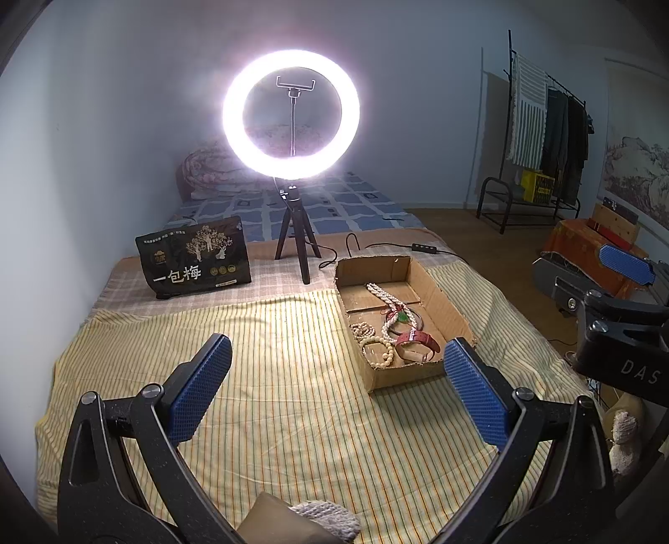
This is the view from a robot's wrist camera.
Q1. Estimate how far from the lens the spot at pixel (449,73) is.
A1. 4.9 ft

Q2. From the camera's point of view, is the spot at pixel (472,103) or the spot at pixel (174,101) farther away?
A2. the spot at pixel (472,103)

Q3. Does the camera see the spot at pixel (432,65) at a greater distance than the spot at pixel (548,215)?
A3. no

